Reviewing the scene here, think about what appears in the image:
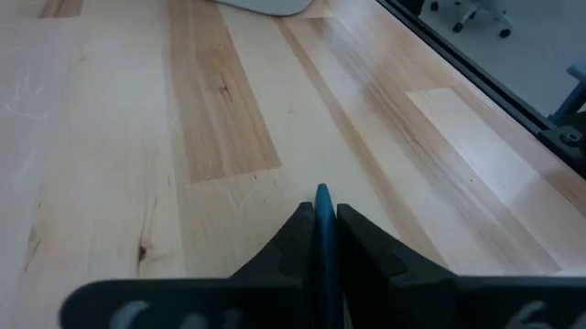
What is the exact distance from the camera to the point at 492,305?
3.5cm

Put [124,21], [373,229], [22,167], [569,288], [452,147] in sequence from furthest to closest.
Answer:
1. [124,21]
2. [452,147]
3. [22,167]
4. [373,229]
5. [569,288]

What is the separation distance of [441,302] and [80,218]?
0.119 metres

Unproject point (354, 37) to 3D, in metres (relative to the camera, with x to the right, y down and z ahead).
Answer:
(0.041, -0.091, 0.206)

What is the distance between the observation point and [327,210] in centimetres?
10.5

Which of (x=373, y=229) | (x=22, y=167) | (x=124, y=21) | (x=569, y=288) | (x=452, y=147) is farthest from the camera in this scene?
(x=124, y=21)

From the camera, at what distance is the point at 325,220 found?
0.330 ft

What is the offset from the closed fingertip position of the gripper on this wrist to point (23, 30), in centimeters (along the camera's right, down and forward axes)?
(-16.5, -9.7, 5.7)

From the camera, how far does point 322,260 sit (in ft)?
0.300

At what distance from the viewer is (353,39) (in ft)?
0.667

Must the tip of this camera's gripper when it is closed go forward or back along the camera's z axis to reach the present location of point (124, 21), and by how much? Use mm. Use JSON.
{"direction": "forward", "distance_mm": 75}

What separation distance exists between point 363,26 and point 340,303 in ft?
0.645

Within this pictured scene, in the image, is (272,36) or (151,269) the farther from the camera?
(272,36)

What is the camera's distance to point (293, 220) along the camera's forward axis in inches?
3.58

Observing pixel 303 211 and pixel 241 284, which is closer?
pixel 241 284

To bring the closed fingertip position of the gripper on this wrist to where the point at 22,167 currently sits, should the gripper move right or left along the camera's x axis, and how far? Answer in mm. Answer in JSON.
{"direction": "left", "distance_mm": 119}

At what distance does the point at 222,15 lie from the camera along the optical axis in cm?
20.1

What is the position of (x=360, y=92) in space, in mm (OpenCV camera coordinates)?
(37, -43, 170)

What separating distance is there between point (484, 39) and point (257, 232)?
2.056m

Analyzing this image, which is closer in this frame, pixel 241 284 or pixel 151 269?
pixel 241 284

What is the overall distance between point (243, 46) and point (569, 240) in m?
0.193

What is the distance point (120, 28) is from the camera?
0.179m

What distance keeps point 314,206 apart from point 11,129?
13.4 centimetres

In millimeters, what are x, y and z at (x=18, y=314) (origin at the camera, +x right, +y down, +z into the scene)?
(-83, 44, 88)

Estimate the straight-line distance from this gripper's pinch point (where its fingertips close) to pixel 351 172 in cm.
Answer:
3.3

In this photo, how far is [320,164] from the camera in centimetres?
13.5
